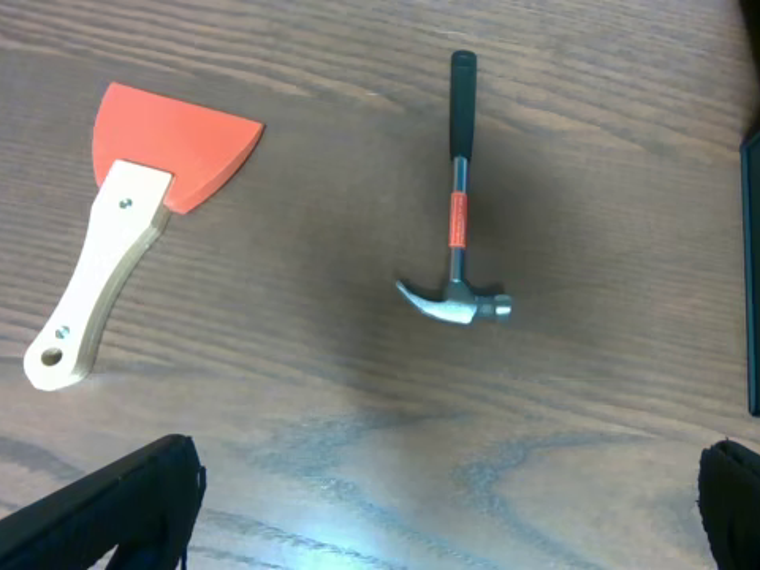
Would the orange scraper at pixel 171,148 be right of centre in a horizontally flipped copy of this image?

yes

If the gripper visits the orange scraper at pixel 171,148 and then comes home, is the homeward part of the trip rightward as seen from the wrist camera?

yes

